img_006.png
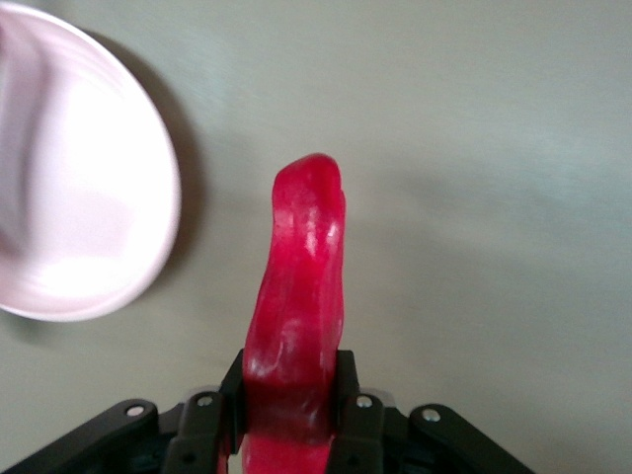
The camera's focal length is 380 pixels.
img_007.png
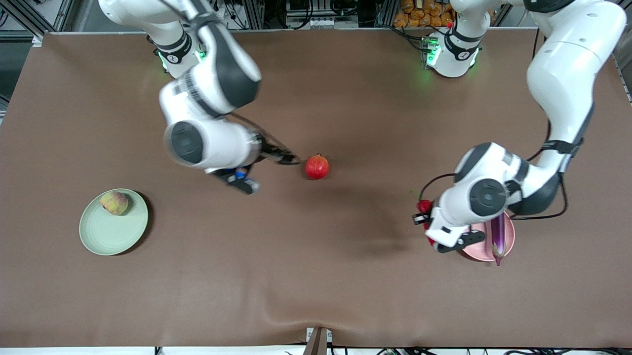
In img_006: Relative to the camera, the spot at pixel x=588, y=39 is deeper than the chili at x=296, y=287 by 4.0 inches.
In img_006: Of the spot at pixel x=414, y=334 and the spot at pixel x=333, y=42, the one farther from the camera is the spot at pixel x=414, y=334.
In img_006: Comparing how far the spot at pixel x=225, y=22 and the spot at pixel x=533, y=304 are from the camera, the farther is the spot at pixel x=533, y=304.
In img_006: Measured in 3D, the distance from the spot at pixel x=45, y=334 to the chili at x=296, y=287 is 11.2 inches.
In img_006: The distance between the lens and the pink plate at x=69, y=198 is 10.5 inches.
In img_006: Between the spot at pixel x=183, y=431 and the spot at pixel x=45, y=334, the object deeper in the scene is the spot at pixel x=45, y=334.
